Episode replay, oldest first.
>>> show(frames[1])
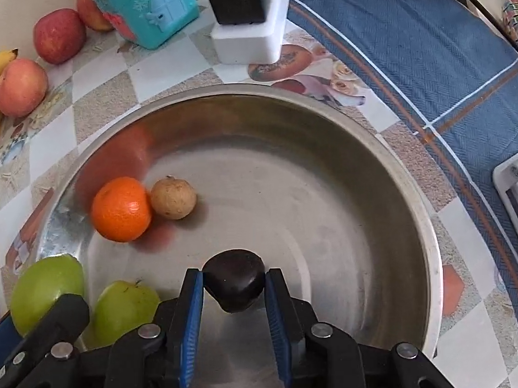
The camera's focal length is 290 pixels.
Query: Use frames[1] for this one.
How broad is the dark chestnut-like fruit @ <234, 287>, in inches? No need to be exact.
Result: 1 inch
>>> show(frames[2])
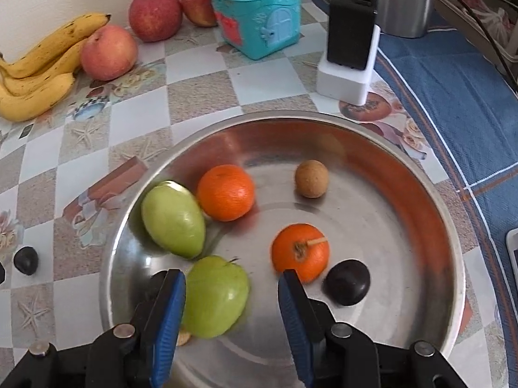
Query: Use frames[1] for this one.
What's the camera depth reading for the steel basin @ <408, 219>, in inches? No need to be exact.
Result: 4 inches
